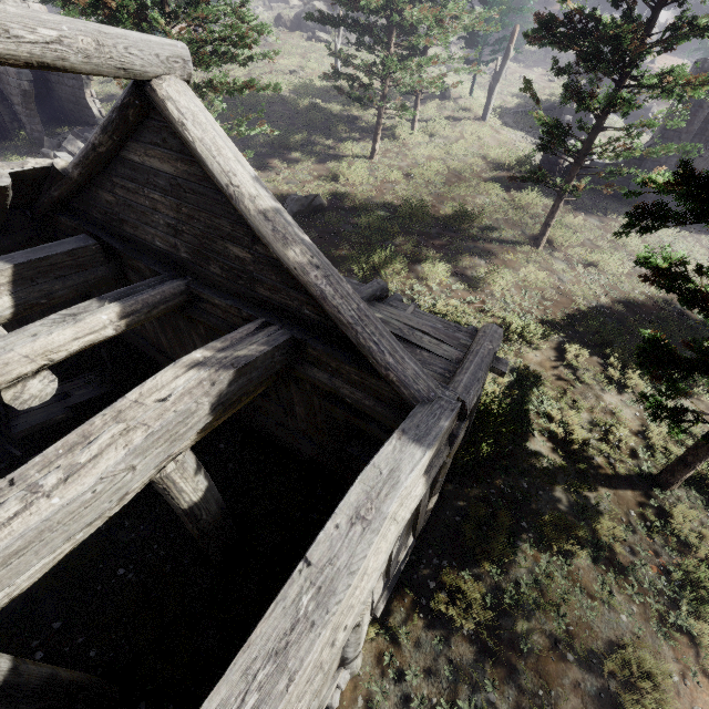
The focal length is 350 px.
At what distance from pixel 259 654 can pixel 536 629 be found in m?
5.77

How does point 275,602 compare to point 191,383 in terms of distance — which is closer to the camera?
point 275,602

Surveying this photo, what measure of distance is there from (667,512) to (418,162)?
1765 centimetres

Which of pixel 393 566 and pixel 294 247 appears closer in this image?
pixel 294 247

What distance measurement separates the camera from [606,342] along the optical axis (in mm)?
11266

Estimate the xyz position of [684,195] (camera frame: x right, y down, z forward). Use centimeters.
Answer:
(462, -223, 497)

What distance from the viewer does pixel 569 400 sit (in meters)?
9.54

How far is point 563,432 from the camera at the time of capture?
8.77m

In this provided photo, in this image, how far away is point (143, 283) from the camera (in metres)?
5.37

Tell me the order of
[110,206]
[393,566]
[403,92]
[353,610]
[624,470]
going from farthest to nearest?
1. [403,92]
2. [624,470]
3. [110,206]
4. [393,566]
5. [353,610]

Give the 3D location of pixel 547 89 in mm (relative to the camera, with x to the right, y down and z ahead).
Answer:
(19035, -26125, 34906)

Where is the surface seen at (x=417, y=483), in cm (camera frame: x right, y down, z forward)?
(64, 133, 365)

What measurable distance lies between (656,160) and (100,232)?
2410 cm

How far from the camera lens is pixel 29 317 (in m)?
8.02

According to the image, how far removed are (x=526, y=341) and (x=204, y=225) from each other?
31.7 feet

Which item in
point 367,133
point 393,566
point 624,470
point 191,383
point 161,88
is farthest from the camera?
point 367,133

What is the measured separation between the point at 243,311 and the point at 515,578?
21.7 feet

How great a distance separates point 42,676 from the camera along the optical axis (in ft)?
12.3

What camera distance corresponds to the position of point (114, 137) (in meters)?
4.86

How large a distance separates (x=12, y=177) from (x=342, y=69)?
34.1 m

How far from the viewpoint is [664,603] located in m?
6.42

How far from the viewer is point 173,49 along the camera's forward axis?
4090 mm

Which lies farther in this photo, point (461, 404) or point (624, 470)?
point (624, 470)
